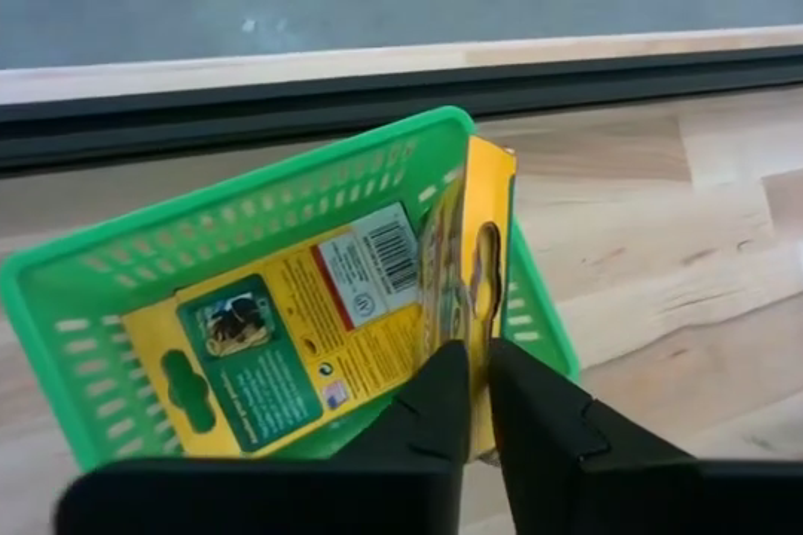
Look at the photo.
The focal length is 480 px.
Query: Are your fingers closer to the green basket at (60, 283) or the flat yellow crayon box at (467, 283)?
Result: the flat yellow crayon box
